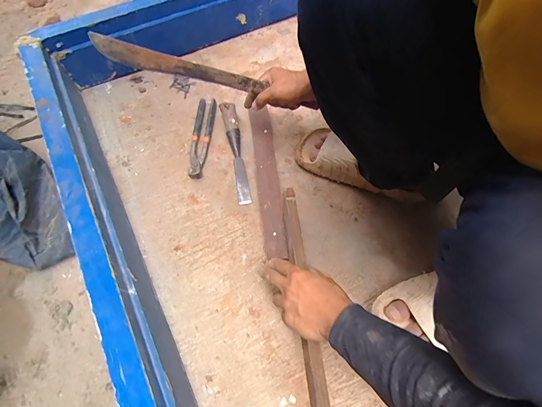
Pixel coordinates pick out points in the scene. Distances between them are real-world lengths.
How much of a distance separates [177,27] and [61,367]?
0.782m

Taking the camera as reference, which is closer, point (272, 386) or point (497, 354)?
point (497, 354)

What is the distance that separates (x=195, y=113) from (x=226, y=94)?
95 millimetres

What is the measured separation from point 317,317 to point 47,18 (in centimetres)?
118.6

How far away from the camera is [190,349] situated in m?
0.516

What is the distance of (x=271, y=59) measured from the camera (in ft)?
2.700

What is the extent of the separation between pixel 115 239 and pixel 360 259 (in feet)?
1.453

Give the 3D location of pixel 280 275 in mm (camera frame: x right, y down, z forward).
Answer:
(15, 113, 466)

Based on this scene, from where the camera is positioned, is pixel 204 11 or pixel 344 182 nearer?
pixel 344 182

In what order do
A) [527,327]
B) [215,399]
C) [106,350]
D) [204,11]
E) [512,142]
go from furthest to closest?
[204,11]
[215,399]
[106,350]
[512,142]
[527,327]

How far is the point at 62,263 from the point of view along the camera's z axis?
564 millimetres

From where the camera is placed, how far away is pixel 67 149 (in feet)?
1.697

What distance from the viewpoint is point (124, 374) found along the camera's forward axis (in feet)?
1.223

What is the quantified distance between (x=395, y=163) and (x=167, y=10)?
650 millimetres

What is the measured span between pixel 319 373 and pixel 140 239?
415mm

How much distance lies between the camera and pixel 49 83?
0.582 m

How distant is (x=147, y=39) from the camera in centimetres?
73.2

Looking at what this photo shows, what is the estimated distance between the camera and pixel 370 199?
63.7cm

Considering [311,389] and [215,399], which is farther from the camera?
[215,399]

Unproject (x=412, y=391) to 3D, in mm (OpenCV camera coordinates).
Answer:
(126, 167, 266)

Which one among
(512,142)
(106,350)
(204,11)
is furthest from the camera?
(204,11)

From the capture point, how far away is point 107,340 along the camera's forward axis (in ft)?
1.280

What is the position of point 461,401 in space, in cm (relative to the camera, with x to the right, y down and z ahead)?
(14.8, 15.3, 23.2)
